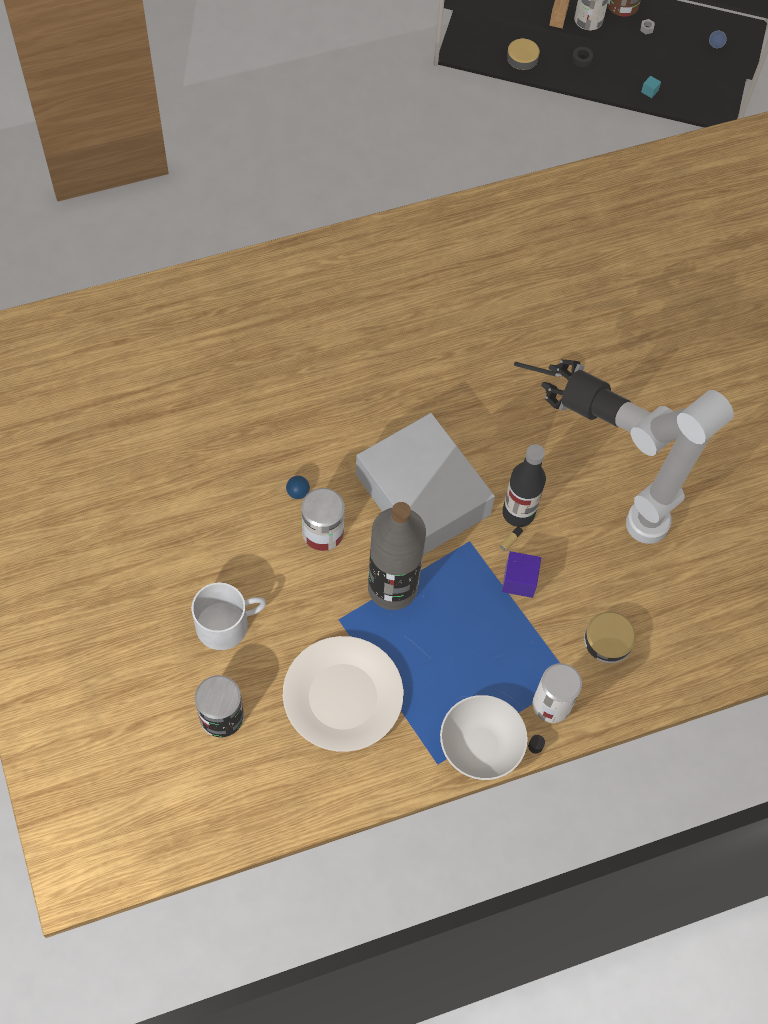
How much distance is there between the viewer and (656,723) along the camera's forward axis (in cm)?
246.2

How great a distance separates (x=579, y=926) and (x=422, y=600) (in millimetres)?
606

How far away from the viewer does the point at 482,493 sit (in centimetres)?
254.8

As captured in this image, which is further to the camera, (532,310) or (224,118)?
(224,118)

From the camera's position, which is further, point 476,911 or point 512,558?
point 512,558

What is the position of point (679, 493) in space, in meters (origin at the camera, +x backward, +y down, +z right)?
(-2.506, -0.032, 0.510)

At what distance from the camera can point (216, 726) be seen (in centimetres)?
236.4

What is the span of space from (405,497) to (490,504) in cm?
15.4

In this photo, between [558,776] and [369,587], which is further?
[558,776]

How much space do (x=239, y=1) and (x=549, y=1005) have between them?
273.1cm

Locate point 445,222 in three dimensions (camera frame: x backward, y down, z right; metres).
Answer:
(-2.894, -0.577, 0.122)

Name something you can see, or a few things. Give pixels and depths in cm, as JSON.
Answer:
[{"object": "block", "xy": [521, 574], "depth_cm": 250.9}, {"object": "mug", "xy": [222, 615], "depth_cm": 251.2}]

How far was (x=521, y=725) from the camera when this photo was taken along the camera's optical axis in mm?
2407

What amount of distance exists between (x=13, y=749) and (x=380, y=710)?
0.611 m

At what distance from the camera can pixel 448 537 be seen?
2581mm

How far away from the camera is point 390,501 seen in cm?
253.6

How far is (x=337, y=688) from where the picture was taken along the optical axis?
246.3 centimetres

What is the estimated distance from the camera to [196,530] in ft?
8.479
